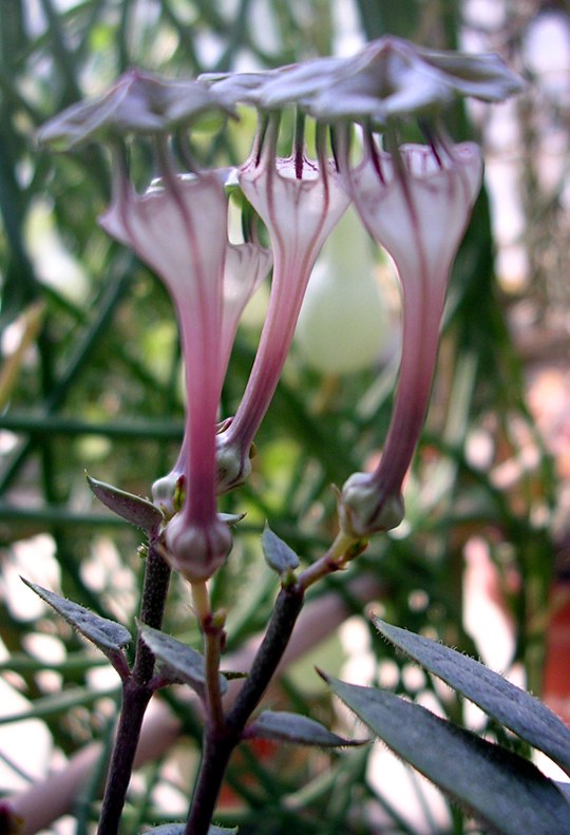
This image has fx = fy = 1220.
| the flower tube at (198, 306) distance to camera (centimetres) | 12.5 |
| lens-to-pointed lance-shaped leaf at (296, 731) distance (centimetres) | 12.1 |
